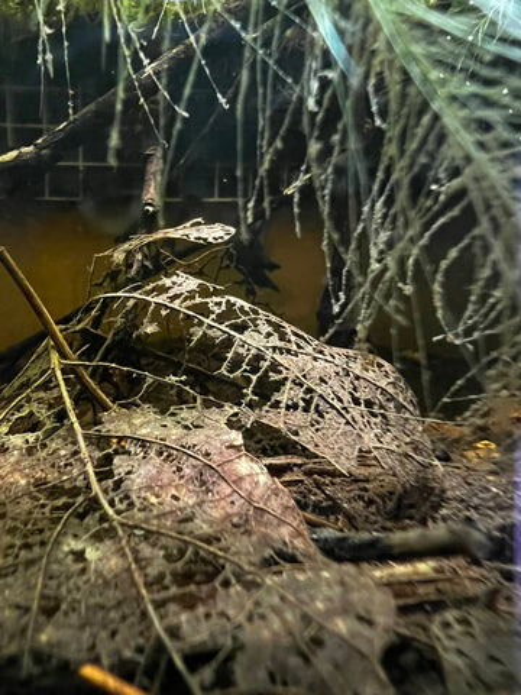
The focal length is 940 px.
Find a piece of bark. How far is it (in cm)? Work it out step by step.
Location: (404, 543)
Opposite edges: (319, 546), (488, 540)
Apparent size = √((488 − 319)² + (546 − 540)²) = 169 px
Physical size ≈ 5.5 cm
Distance = focal length × physical size ÷ apparent size = 940 × 5.5 ÷ 169 = 30.6 cm
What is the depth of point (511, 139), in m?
0.351
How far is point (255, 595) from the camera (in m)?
0.269
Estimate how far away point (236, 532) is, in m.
0.298
